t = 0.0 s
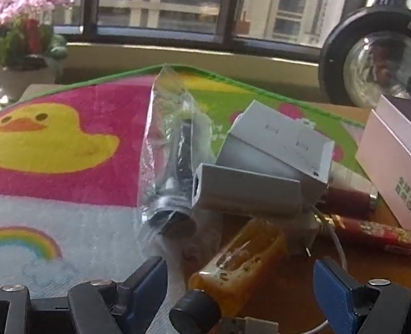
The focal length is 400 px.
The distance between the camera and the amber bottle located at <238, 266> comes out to 0.6 feet.
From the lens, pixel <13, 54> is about 4.8 feet away.
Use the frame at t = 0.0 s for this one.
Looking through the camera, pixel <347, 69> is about 4.4 feet away.
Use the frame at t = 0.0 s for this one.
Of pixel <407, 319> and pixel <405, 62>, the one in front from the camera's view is pixel <407, 319>.
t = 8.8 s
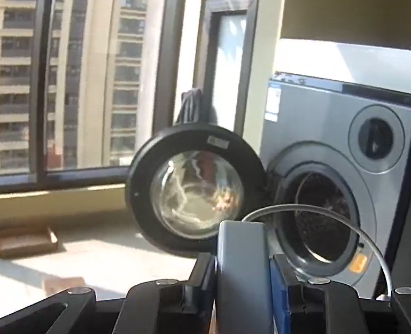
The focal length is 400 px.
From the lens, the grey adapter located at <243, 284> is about 0.4 feet away.
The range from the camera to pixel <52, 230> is 6.0 feet.
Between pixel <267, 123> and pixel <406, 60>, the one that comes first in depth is pixel <406, 60>.
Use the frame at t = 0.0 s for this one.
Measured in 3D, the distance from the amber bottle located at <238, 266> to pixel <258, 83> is 6.2 feet.
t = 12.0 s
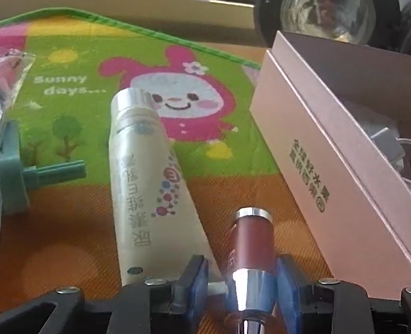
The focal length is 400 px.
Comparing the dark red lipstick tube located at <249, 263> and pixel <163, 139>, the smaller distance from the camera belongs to the dark red lipstick tube located at <249, 263>.
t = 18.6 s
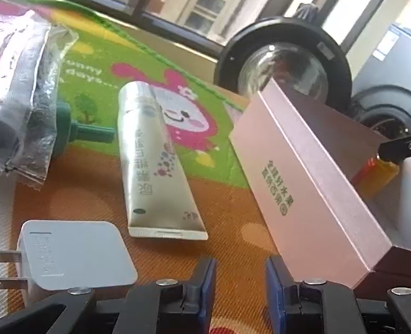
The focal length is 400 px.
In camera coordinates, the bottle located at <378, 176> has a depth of 1.2 feet.
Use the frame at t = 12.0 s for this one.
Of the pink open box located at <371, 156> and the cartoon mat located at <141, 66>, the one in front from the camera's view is the pink open box.
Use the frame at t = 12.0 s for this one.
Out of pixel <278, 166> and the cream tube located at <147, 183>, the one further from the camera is pixel <278, 166>.
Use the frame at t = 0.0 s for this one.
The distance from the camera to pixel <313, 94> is 6.7 feet.
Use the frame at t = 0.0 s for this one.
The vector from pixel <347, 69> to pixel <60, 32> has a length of 4.4 feet.
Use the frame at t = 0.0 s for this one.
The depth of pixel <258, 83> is 6.6 feet.
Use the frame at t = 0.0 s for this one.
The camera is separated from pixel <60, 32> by 5.8 feet.
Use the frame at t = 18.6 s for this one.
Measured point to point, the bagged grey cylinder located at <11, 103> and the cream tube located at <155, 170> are 0.3 feet apart.
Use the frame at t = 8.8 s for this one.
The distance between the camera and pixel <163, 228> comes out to 4.6 feet.
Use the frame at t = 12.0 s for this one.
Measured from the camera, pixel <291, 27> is 4.3 feet away.
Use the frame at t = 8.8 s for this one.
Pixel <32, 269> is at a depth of 4.9 feet.
